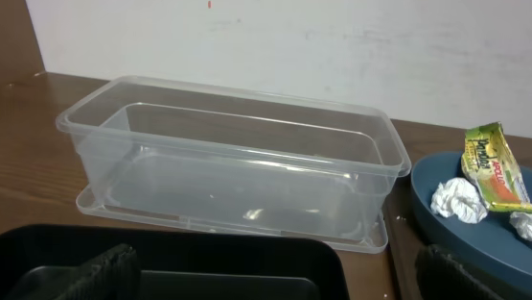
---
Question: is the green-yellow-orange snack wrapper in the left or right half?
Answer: right

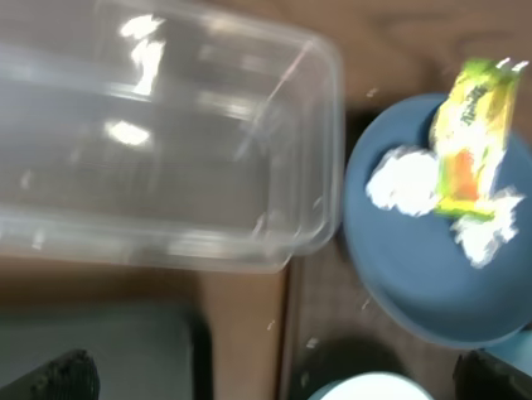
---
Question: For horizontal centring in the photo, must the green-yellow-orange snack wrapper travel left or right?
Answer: left

